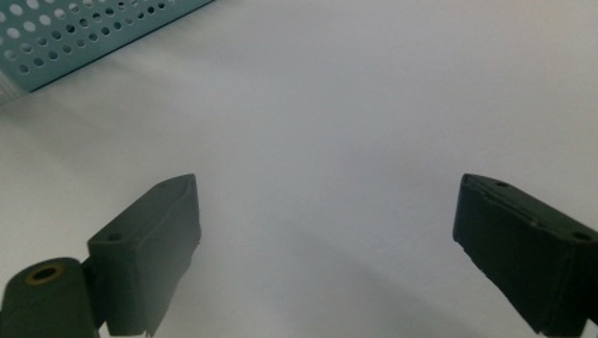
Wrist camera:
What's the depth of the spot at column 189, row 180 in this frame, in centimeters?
Approx. 9.0 centimeters.
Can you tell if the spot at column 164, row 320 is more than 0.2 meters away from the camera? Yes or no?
No.
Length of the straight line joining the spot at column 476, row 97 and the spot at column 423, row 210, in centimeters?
Approx. 10.5 centimeters.
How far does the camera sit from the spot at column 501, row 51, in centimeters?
Approx. 24.3 centimeters.
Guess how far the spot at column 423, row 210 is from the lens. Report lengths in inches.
Approx. 6.4 inches.
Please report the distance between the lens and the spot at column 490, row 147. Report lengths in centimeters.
Approx. 18.3 centimeters.
